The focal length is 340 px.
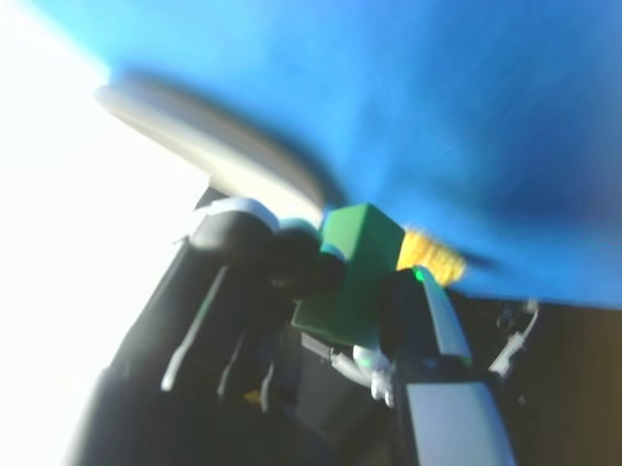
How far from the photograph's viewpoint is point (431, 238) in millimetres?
235

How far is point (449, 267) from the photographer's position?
237 millimetres
